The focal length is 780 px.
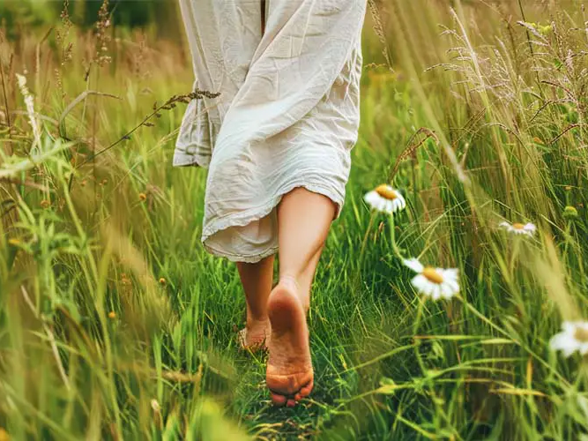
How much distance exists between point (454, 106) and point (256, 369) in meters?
1.18

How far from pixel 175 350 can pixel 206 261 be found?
77cm

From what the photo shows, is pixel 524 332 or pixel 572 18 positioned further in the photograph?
pixel 572 18

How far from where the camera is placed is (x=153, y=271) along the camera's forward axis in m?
2.41

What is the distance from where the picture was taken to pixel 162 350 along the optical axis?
75.6 inches

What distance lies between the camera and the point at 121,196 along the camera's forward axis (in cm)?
212

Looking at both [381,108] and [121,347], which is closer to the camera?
[121,347]

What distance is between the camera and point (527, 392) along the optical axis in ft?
4.56

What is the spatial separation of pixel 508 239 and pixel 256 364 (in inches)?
28.3

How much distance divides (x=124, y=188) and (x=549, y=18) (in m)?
1.42

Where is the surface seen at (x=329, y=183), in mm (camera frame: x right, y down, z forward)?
(81, -84, 1796)

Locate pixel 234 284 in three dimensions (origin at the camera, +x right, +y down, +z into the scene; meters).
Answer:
(-0.18, 0.20, 2.43)

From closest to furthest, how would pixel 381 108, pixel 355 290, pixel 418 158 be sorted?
pixel 355 290
pixel 418 158
pixel 381 108

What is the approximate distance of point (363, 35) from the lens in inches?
181

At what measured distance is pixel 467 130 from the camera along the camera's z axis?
7.23 feet

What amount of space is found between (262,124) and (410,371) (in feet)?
2.17

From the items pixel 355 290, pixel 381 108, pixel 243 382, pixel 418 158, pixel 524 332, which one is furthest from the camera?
pixel 381 108

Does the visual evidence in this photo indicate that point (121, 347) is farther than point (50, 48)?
No

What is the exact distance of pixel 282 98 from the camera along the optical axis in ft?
6.14

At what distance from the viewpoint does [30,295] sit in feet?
5.08

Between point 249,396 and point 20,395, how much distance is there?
0.63 m

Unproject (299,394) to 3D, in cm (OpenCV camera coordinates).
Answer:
(1, 38, 172)

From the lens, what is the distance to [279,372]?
66.1 inches
